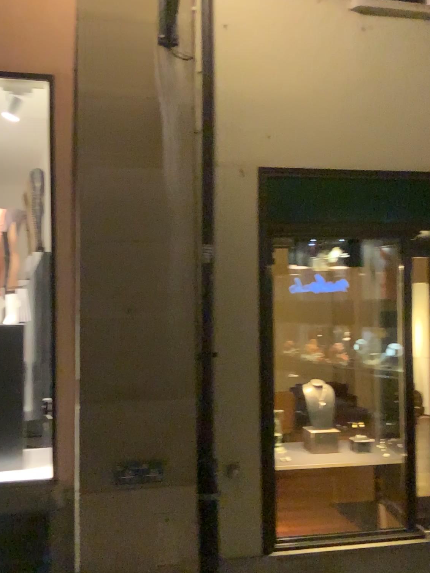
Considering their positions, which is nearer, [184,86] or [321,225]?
[184,86]

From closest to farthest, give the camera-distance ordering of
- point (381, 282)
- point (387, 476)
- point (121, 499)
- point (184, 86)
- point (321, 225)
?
point (121, 499) < point (184, 86) < point (321, 225) < point (387, 476) < point (381, 282)

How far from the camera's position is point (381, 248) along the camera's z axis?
4.17 metres

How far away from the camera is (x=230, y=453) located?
382 cm

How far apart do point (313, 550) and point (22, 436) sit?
78.6 inches

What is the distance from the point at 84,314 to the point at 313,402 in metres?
1.87

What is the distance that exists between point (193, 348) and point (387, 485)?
77.2 inches

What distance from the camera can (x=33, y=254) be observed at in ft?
13.0

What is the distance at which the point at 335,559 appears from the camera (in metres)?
3.94

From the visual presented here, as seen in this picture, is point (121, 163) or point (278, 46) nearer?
point (121, 163)

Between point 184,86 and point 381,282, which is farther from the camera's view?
point 381,282

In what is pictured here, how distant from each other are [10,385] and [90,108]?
1.76 m

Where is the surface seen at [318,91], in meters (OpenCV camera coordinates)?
(0.68, -1.29, 4.00)

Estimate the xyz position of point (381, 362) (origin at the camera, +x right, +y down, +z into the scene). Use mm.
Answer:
(1323, 604, 4807)

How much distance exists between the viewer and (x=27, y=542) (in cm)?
363

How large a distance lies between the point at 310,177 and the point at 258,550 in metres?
2.42

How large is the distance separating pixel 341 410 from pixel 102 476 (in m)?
2.05

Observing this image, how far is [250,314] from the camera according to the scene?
3.87m

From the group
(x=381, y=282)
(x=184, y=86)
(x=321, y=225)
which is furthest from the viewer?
(x=381, y=282)

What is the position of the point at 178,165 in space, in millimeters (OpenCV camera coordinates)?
(-220, -740, 3716)

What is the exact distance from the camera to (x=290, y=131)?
13.0 feet

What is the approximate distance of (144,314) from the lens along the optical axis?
360 centimetres

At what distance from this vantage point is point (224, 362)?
383 centimetres
